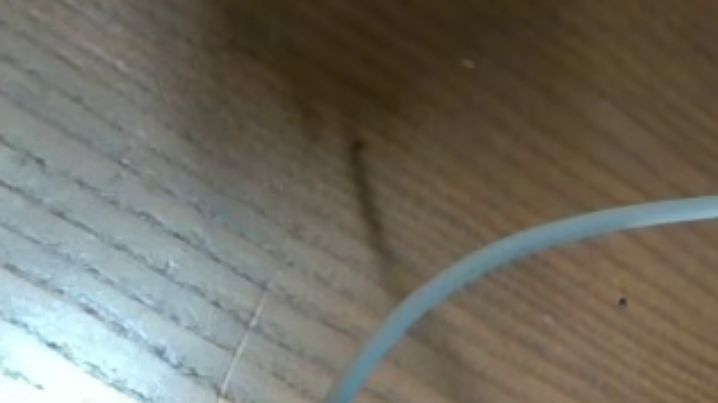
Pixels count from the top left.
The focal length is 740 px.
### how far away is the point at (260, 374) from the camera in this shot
about 15.0 cm

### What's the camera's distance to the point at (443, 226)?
about 14.9 cm

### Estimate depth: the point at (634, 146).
about 15.2 cm

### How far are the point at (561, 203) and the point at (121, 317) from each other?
about 9.0 cm

